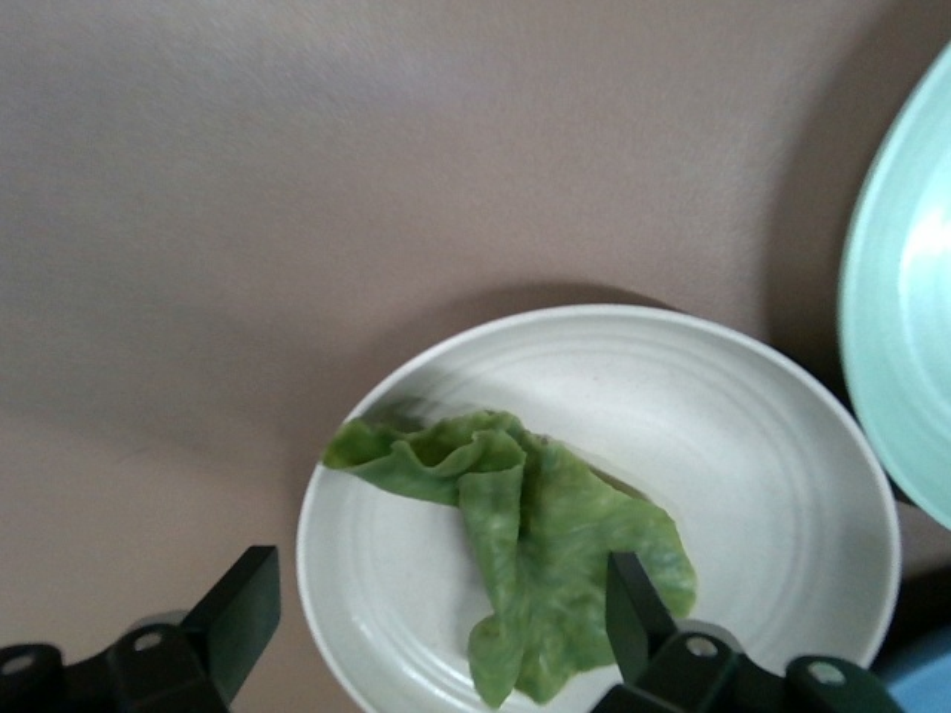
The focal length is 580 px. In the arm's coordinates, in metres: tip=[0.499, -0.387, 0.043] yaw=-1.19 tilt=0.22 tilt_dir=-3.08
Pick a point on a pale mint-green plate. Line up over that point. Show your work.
Pale mint-green plate: at (896, 266)
Going straight down, the gripper lands at: (455, 520)
Error right in the picture ≈ 0.128 m
Error up in the picture ≈ 0.085 m
Picture right, in the arm's axes = (cos(yaw), sin(yaw)) = (cos(-1.19), sin(-1.19)) = (0.372, -0.928)
Picture up, in the arm's axes = (-sin(yaw), cos(yaw)) = (0.928, 0.372)
Move = error right × picture right + error up × picture up = 0.128 × (0.372, -0.928) + 0.085 × (0.928, 0.372) = (0.126, -0.087) m
Target = tip + move = (0.499, -0.387) + (0.126, -0.087) = (0.625, -0.474) m
Distance to move = √(0.126² + (-0.087)²) = 0.153 m
Lined up before moving (within 0.02 m)? 0.153 ≥ 0.02, so no
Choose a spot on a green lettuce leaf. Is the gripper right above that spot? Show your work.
Green lettuce leaf: at (546, 520)
Going straight down, the gripper lands at: (455, 520)
Error right in the picture ≈ 0.030 m
Error up in the picture ≈ 0.001 m
Picture right, in the arm's axes = (cos(yaw), sin(yaw)) = (cos(-1.19), sin(-1.19)) = (0.372, -0.928)
Picture up, in the arm's axes = (-sin(yaw), cos(yaw)) = (0.928, 0.372)
Move = error right × picture right + error up × picture up = 0.030 × (0.372, -0.928) + 0.001 × (0.928, 0.372) = (0.012, -0.027) m
Target = tip + move = (0.499, -0.387) + (0.012, -0.027) = (0.511, -0.414) m
Distance to move = √(0.012² + (-0.027)²) = 0.030 m
Lined up (within 0.02 m)? 0.030 ≥ 0.02, so no
